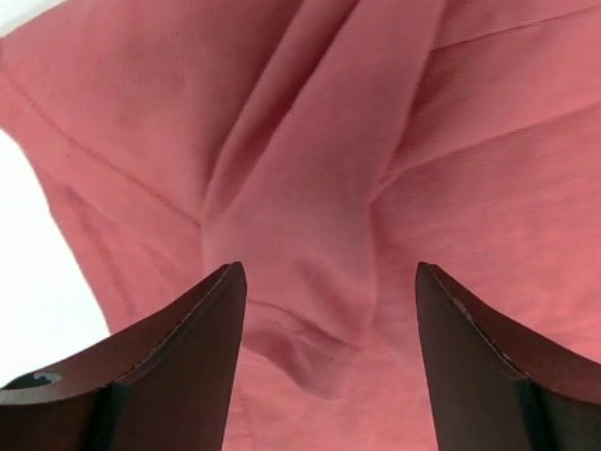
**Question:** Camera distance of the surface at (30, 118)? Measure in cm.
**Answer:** ~19.5 centimeters

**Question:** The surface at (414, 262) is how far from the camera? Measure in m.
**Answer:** ~0.185 meters

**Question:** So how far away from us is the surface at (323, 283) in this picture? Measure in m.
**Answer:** ~0.174 meters

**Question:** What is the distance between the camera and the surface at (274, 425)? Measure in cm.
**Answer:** ~23.7 centimeters

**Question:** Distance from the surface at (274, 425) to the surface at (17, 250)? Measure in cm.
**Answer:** ~13.6 centimeters

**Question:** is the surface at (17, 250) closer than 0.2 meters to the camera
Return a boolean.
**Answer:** false

